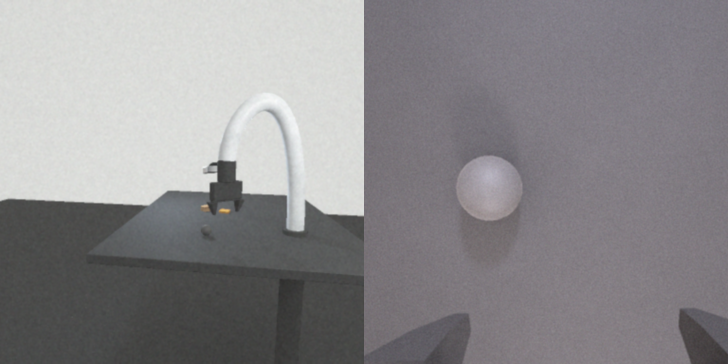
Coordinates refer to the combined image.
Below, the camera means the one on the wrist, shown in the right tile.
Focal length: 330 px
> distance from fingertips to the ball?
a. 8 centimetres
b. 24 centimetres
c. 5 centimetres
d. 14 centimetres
a
